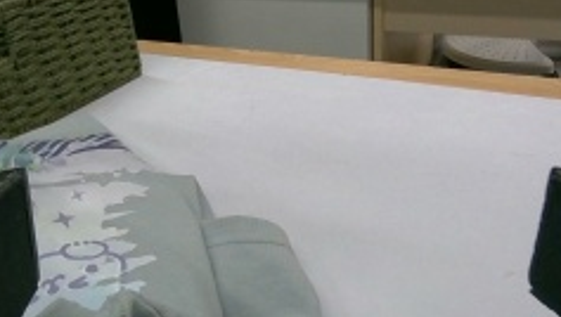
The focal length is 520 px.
I want to know how far pixel (349, 162) is from the camera. No need to be exact.

~14 inches

Who's farther from the camera here, pixel (479, 62) or pixel (17, 147)?

pixel (479, 62)

How much further from the camera does pixel (431, 1) appear to be than pixel (268, 306)? No need to be exact.

~50 inches

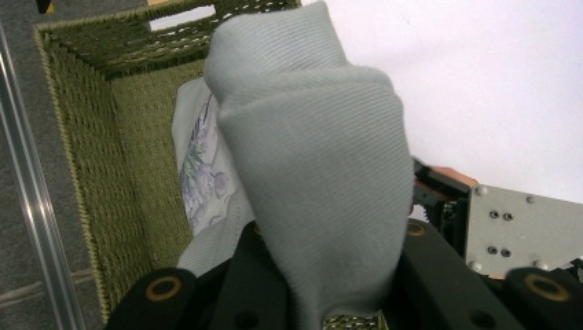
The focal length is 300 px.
I want to know how far pixel (538, 216) is from the camera. No need to be exact.

~7 inches

Who's farther from the camera here, pixel (22, 248) or pixel (442, 249)?

pixel (22, 248)

How much further from the camera does pixel (491, 222) appear to be than pixel (278, 261)? No need to be exact.

~5 inches

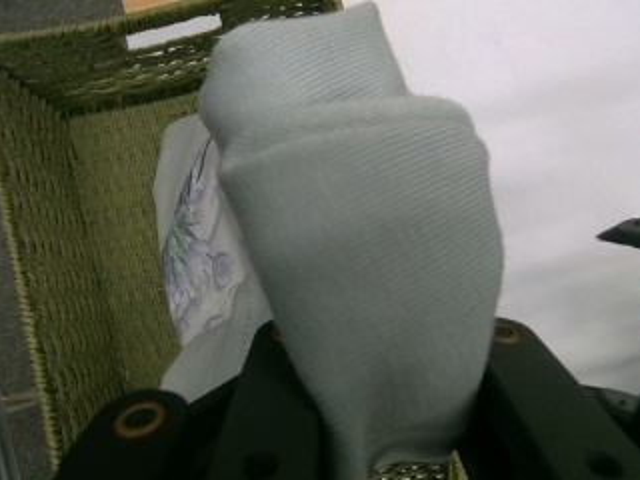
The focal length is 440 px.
I want to know how far pixel (593, 85) is from the camera. No need to be exact.

~17 inches

Who's farther from the camera here, pixel (639, 369) or pixel (13, 25)?

pixel (13, 25)

